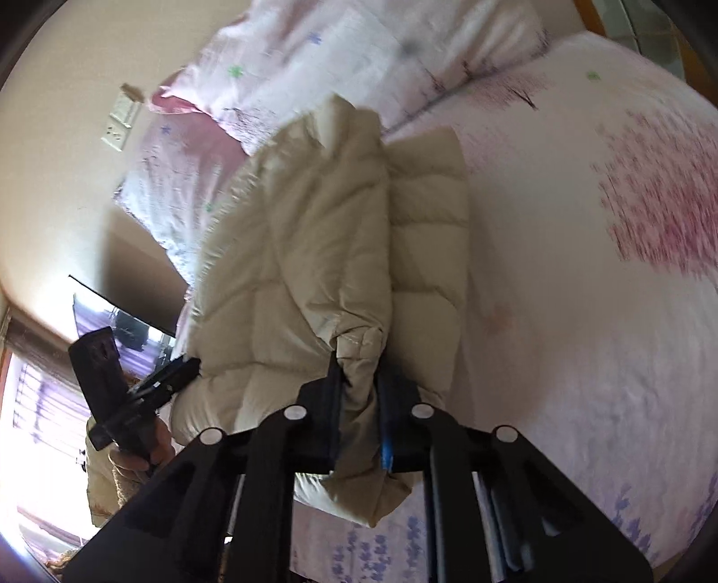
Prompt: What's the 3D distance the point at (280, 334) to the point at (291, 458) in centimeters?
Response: 8.9 centimetres

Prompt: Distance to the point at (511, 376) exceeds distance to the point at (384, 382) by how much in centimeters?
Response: 3.5 centimetres

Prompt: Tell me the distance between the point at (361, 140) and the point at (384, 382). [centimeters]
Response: 13.7 centimetres

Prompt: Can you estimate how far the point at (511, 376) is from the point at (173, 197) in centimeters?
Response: 64.7 centimetres

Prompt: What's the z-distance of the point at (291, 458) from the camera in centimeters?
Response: 6.4 centimetres

